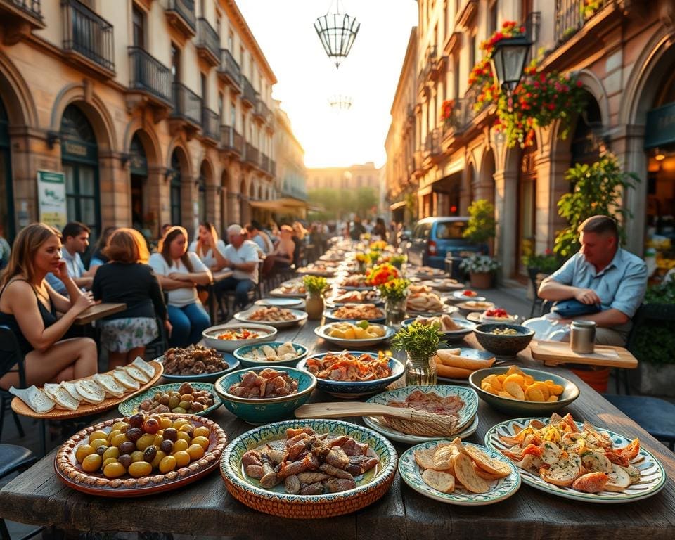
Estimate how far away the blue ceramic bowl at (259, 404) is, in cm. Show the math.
Endpoints: (214, 388), (316, 383)
Physical size ≈ 39.8 cm
Apparent size = sqrt((316 - 214)^2 + (388 - 383)^2) = 102 px
Focal length ≈ 500 px
Distance = focal length * physical size / apparent size = 500 * 39.8 / 102 = 195.1 cm
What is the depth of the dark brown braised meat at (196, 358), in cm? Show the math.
Endpoints: (164, 364), (228, 364)
Physical size ≈ 33.4 cm
Apparent size = 228 - 164 = 64 px
Distance = focal length * physical size / apparent size = 500 * 33.4 / 64 = 260.9 cm
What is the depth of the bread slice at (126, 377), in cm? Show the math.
Endpoints: (113, 369), (137, 389)
Physical size ≈ 14.5 cm
Apparent size = sqrt((137 - 113)^2 + (389 - 369)^2) = 31 px
Distance = focal length * physical size / apparent size = 500 * 14.5 / 31 = 233.9 cm
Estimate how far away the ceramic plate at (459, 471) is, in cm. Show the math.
Endpoints: (402, 454), (516, 492)
Physical size ≈ 34.9 cm
Apparent size = sqrt((516 - 402)^2 + (492 - 454)^2) = 120 px
Distance = focal length * physical size / apparent size = 500 * 34.9 / 120 = 145.4 cm
